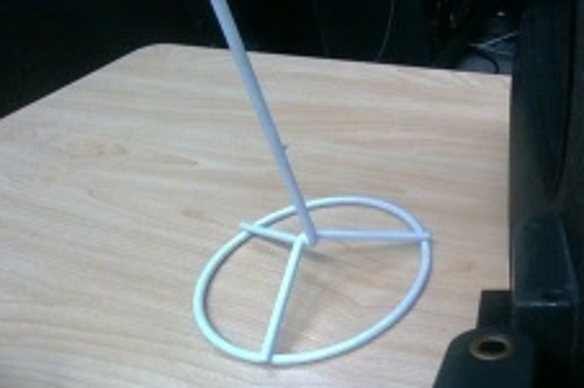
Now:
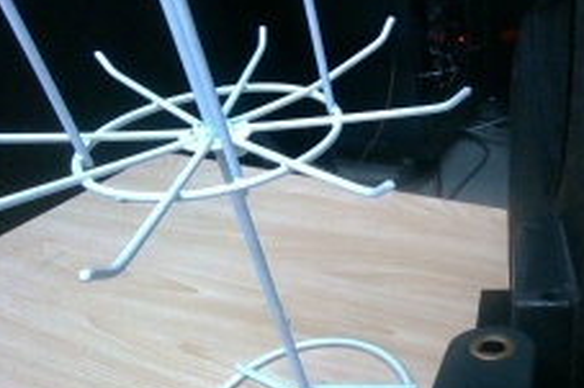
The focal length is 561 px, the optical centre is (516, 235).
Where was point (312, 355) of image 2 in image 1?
[320, 214]
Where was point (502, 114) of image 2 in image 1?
[511, 29]
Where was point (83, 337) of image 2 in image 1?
[83, 208]
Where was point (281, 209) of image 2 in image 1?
[282, 87]
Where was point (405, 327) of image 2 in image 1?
[416, 185]
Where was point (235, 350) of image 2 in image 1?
[239, 213]
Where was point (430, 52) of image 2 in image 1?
out of view
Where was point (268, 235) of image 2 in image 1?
[269, 110]
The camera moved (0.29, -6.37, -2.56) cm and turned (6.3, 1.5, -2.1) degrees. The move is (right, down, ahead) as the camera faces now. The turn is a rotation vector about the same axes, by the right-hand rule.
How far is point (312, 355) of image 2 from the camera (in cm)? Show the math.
Match in image 1: (320, 214)
Lens distortion: small
Without the rotation = (320, 214) rotated by (-6.3, -1.5, 2.1) degrees = (303, 268)
Parallax in y = 268 - 355 = -87 px
Pixels from centre = 268 - 235 = 33 px
Depth = (focal length * move down - pixels from centre * move ahead) / parallax = (561 * (-6.37) - 33 * (-2.56)) / (-87) = (-3573.57 - (-84.48)) / (-87) = -3489.09 / (-87) = 40.1 cm
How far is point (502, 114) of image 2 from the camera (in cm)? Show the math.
Match in image 1: (511, 29)
Lens distortion: small
Without the rotation = (511, 29) rotated by (-6.3, -1.5, 2.1) degrees = (503, 96)
Parallax in y = 96 - 114 = -18 px
Pixels from centre = 96 - 235 = -139 px
Depth = (focal length * move down - pixels from centre * move ahead) / parallax = (561 * (-6.37) - (-139) * (-2.56)) / (-18) = (-3573.57 - 355.84) / (-18) = -3929.41 / (-18) = 218.3 cm
